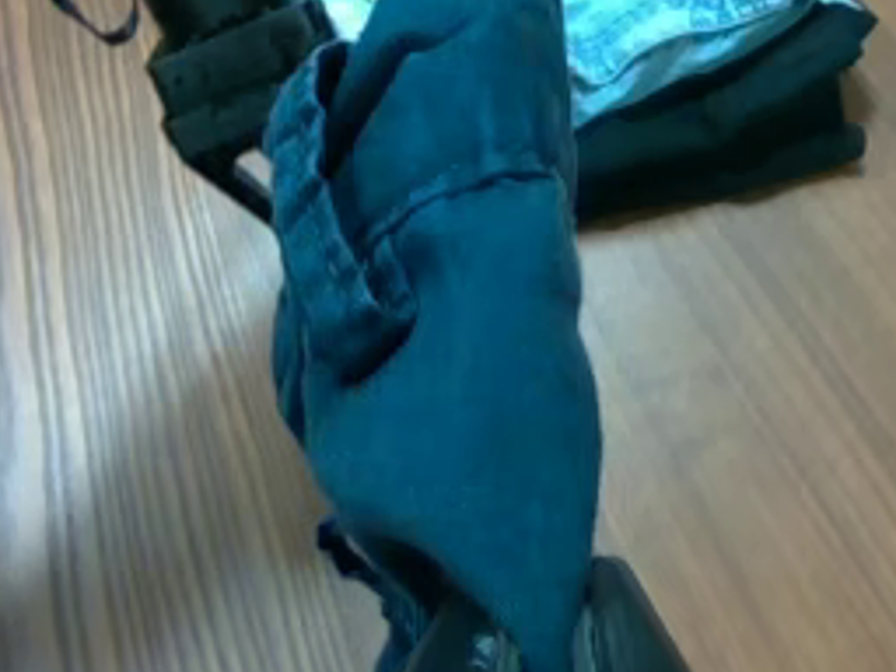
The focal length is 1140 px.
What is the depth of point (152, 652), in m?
0.488
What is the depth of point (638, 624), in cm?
7.7
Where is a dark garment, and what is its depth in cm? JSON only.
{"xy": [743, 127], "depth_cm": 64.1}
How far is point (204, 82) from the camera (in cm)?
39.8
